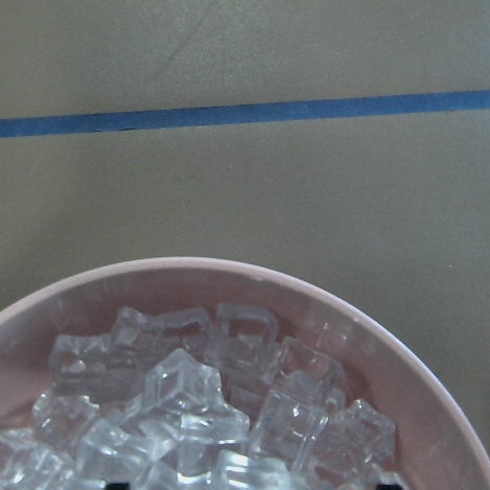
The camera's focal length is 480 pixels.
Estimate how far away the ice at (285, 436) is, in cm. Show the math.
Real size ≈ 2.2 cm
Endpoints: (277, 456), (299, 402)
Size in the image = √((299 − 277)² + (456 − 402)²) = 58 px
Depth = focal length × real size ÷ size in the image = 480 × 2.2 ÷ 58 = 18.2 cm
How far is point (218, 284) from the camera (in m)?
0.167
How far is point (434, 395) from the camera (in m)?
0.147
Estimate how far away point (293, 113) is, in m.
0.256
